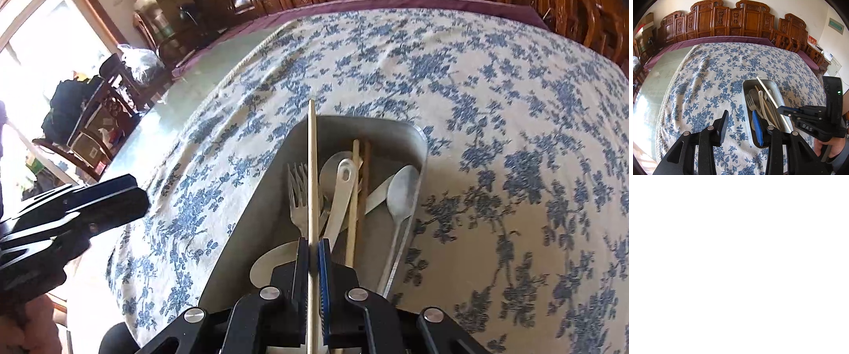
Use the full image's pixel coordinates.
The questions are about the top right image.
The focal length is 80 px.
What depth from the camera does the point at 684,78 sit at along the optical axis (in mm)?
319

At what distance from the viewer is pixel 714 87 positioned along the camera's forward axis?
0.997 ft

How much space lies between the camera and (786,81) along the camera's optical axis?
1.208 ft

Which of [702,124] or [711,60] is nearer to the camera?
[702,124]

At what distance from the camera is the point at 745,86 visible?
274 mm

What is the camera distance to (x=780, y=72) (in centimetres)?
40.5

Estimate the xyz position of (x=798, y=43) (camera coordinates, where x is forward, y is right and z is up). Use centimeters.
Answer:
(64.8, 65.5, 53.8)

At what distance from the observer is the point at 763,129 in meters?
0.076

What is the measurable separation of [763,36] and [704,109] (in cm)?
131.9

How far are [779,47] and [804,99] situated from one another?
0.845 m

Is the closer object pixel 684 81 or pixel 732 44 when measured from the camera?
pixel 684 81

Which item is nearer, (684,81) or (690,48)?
(684,81)

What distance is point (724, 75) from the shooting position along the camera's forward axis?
34.4 centimetres

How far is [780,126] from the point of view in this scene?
236 millimetres

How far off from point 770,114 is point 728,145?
0.158 m

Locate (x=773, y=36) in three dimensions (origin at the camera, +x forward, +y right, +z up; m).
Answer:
(0.970, 0.493, 0.824)

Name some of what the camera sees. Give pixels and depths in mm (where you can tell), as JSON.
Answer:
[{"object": "pale chopstick", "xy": [768, 93]}, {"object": "metal tray", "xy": [745, 93]}, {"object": "blue-flowered cloth", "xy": [714, 75], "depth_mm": 342}, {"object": "glass-topped table", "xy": [660, 75]}]

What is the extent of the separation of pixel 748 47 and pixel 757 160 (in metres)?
0.634
